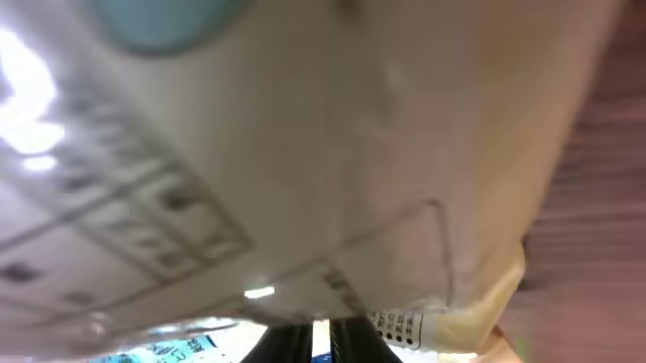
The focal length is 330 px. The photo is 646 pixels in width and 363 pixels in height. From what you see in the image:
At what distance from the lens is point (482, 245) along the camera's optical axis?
0.07 m

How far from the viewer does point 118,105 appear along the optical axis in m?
0.05

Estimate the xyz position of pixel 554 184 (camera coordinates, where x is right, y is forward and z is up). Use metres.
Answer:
(0.042, 0.058, -0.001)

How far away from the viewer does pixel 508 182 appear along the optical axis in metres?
0.06

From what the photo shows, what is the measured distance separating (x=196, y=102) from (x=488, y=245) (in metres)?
0.07

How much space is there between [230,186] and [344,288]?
0.04m

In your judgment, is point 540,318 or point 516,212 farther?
point 540,318

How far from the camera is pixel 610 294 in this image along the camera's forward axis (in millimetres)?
81

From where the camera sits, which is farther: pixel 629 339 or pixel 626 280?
pixel 629 339

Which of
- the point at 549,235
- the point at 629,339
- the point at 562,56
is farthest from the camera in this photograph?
the point at 629,339

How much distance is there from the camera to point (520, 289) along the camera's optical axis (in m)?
0.09

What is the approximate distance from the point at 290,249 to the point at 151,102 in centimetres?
3.6

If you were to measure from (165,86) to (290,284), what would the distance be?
0.05 m

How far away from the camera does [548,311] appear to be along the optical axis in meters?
0.10

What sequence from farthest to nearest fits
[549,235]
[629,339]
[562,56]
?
[629,339] → [549,235] → [562,56]

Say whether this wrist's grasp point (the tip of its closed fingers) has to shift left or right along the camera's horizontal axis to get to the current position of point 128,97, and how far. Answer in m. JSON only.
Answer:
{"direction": "left", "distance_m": 0.027}

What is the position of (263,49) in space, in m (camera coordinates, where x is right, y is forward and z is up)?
(-0.008, 0.045, 0.018)

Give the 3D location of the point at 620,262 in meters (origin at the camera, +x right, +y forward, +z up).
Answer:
(0.065, 0.070, -0.018)

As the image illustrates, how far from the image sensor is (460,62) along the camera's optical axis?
46mm

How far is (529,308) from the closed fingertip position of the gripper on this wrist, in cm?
6.2

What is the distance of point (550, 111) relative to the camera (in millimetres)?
50

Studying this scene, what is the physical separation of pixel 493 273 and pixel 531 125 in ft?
0.15

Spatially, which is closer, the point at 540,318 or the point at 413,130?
the point at 413,130

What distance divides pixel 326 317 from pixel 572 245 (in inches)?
2.18

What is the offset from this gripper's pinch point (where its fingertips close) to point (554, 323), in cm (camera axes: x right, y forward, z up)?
(7.4, 0.7, -1.0)

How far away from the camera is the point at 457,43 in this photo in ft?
0.15
